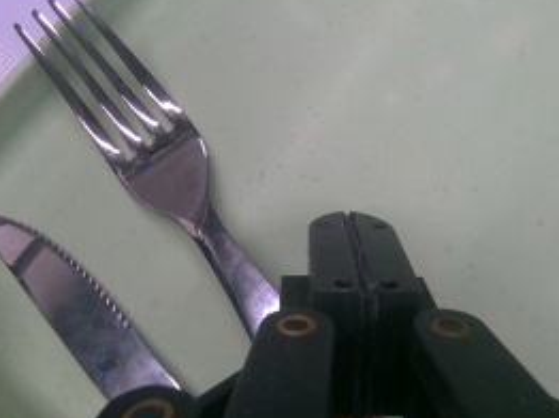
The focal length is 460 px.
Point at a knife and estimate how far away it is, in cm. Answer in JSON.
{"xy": [80, 310], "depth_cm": 11.6}
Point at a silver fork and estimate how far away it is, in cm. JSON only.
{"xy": [161, 169], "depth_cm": 12.1}
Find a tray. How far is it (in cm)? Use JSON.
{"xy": [506, 111], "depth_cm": 11.8}
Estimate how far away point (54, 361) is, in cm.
11.4
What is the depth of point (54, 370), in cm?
11.4
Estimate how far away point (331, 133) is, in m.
0.121
